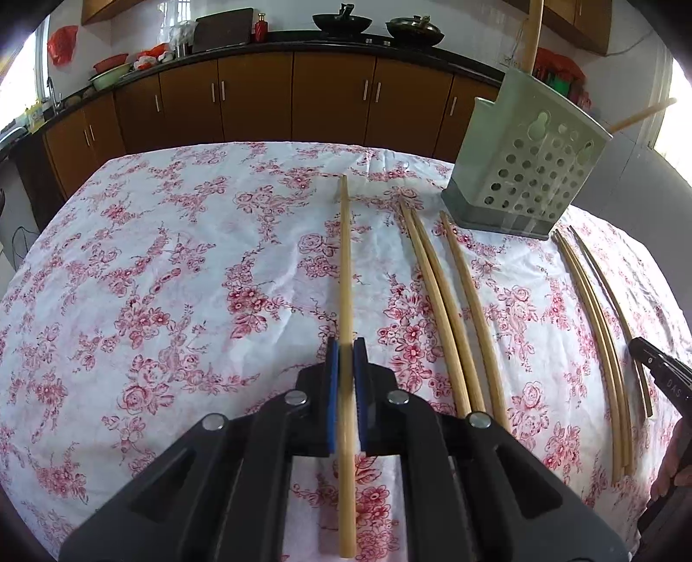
(1) camera-to-spot at (326,185) minus camera-to-floral counter at (172,281)? Answer in a sentence.
Solution: The depth gap between the floral counter at (172,281) and the farther spot at (326,185) is 8.0 cm.
(2) camera-to-spot at (344,239) minus camera-to-spot at (193,321)? Answer in a sentence.
Solution: The depth gap between the spot at (193,321) and the farther spot at (344,239) is 4.8 cm.
(3) camera-to-holder at (525,172) minus camera-to-spot at (166,432)? Answer in a sentence.
Solution: The depth gap between the spot at (166,432) and the farther holder at (525,172) is 7.3 cm.
(4) Where along the depth axis is the spot at (272,231), counting from the camera? Answer in a sentence.
Solution: Judging by eye, the spot at (272,231) is 17.8 cm from the camera.
(5) Is the spot at (314,229) less than 8 cm away from where the picture was taken?
Solution: no
(6) Depth of the spot at (138,232) from the viewer? Answer in a sentence.
Solution: Seen from the camera, the spot at (138,232) lies at a depth of 16.5 cm.
